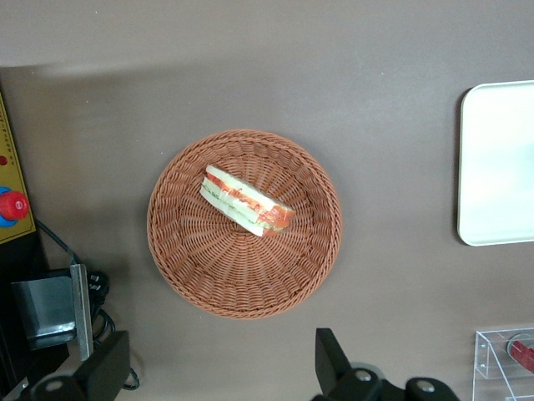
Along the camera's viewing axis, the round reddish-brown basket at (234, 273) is 0.546m out.
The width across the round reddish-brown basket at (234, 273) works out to 0.290m.
